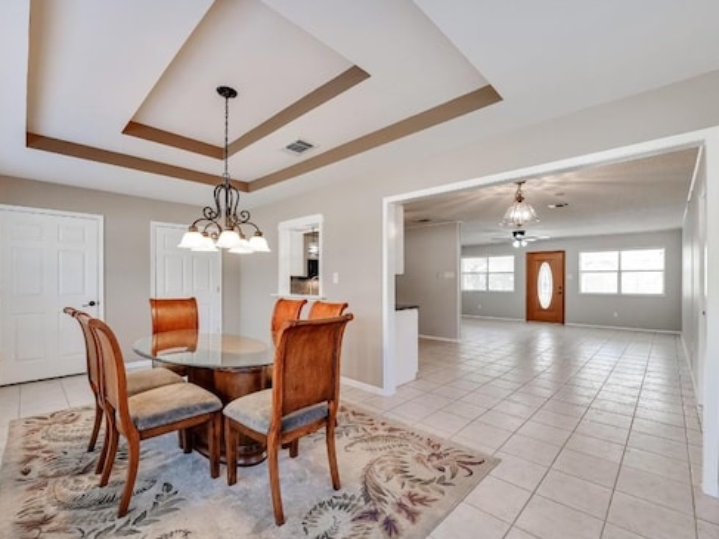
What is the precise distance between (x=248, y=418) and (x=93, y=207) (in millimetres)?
4159

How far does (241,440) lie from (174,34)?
93.3 inches

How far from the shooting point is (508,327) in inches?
347

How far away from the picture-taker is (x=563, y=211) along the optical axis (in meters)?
6.09

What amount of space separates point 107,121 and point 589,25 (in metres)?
3.34

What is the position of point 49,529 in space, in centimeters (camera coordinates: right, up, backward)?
(-146, -123, -166)

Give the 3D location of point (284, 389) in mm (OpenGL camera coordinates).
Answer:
(-375, -604, -1771)

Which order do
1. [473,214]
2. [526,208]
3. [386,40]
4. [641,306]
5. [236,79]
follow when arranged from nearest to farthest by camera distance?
[386,40] → [236,79] → [526,208] → [473,214] → [641,306]

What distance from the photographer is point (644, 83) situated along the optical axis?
2109mm

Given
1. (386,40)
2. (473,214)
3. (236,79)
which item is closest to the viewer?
(386,40)

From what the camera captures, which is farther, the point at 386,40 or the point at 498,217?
the point at 498,217

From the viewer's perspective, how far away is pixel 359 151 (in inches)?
131

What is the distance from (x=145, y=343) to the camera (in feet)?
9.06

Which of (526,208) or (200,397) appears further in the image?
(526,208)

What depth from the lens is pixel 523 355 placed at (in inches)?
219

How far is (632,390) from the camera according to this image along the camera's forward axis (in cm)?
379

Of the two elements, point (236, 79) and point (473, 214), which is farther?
point (473, 214)

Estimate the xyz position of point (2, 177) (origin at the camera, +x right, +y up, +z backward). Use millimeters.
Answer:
(-3941, 1004, -4020)

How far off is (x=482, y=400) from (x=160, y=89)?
381 cm

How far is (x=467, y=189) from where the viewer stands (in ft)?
10.3

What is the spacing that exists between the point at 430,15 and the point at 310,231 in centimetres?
393

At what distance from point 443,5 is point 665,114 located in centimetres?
158

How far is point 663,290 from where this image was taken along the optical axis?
787 cm
